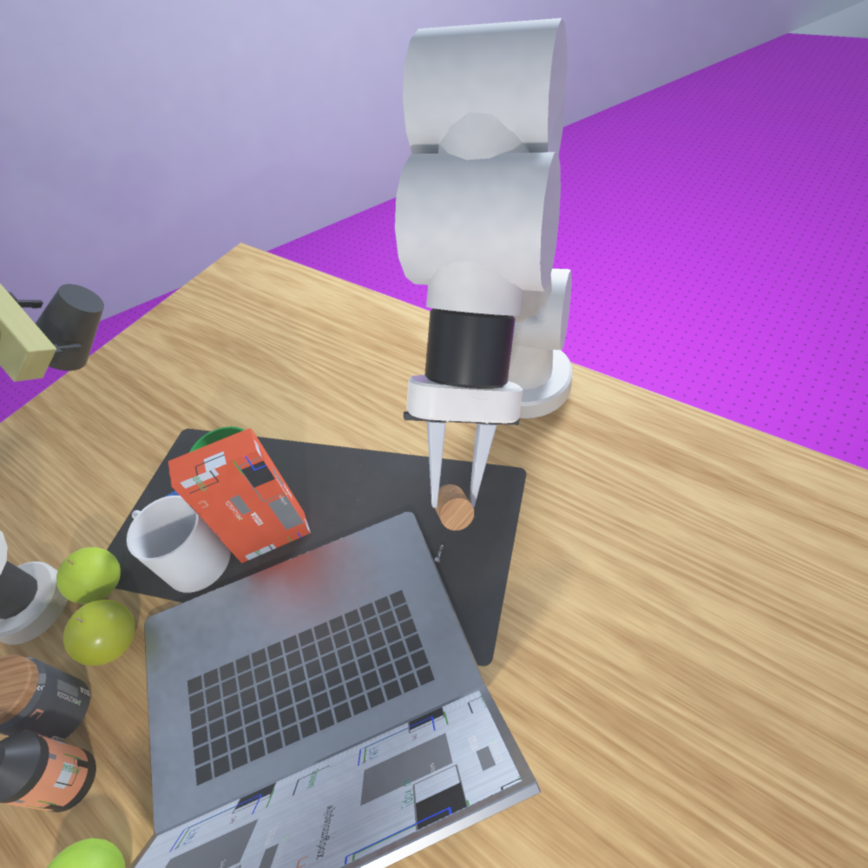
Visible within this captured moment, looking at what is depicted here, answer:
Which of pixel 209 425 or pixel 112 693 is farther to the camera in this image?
pixel 209 425

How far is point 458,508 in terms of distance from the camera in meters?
0.507

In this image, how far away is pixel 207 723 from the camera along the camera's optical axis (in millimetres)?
630

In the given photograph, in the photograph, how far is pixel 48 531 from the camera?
2.766 ft

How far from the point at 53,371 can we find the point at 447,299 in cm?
270.7

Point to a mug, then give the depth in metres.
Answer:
[168,534], 0.769 metres

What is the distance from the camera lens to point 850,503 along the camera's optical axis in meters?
0.690

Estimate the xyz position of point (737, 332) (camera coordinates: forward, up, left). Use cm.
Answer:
(210.4, 36.7, -110.0)

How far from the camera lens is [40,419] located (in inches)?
39.25

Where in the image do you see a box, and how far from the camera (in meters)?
[240,495], 0.669 meters

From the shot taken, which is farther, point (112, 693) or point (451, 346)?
point (112, 693)

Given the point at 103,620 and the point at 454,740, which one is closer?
the point at 454,740

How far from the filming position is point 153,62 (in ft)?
7.222

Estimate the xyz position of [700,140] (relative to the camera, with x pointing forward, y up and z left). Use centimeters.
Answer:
(294.8, 149.2, -135.6)

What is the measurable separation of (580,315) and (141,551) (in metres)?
1.925

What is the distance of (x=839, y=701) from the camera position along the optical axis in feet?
1.858

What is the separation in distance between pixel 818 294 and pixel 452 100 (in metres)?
2.255

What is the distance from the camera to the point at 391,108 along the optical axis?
8.963ft

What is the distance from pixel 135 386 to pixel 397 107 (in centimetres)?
229.1
